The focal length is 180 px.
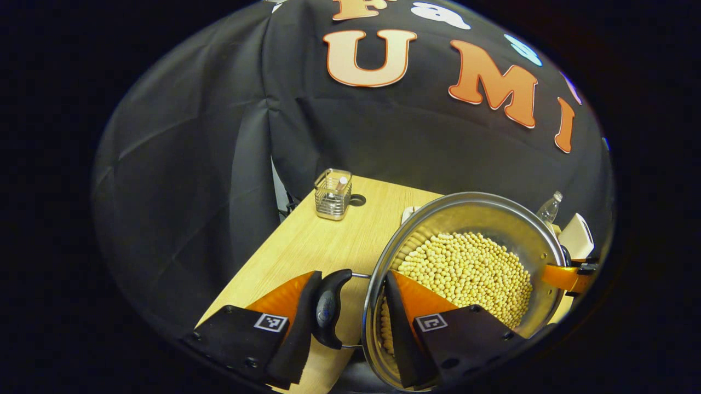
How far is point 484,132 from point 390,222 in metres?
0.445

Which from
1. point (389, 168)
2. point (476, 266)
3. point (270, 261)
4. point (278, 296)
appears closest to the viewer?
point (278, 296)

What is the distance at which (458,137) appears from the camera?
0.441 metres

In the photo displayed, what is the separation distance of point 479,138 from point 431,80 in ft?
0.825

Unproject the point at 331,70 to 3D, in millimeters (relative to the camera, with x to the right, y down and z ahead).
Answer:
(-56, -477, 419)

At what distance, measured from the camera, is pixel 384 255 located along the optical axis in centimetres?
13.2

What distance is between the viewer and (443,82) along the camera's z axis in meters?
0.342

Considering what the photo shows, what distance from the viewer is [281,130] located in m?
0.597

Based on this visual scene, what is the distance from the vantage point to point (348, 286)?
0.272 m

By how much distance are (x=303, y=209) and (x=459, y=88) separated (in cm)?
60.9

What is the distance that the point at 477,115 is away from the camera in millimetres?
361

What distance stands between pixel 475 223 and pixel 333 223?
1.003 feet

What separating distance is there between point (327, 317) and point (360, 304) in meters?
0.190

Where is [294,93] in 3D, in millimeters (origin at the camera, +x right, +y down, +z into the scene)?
(-201, -448, 512)

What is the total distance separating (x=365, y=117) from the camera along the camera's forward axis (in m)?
0.517

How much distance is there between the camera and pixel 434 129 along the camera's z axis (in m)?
0.458

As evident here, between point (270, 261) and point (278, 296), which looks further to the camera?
point (270, 261)

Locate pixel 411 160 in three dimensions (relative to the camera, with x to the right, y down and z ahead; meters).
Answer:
(0.210, -0.152, 0.553)

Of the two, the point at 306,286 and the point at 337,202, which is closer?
the point at 306,286

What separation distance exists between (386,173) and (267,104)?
0.548 metres

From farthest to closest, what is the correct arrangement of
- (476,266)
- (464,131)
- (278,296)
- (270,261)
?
(464,131), (270,261), (476,266), (278,296)

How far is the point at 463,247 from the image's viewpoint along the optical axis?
7.31 inches

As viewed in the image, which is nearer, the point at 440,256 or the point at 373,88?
the point at 440,256
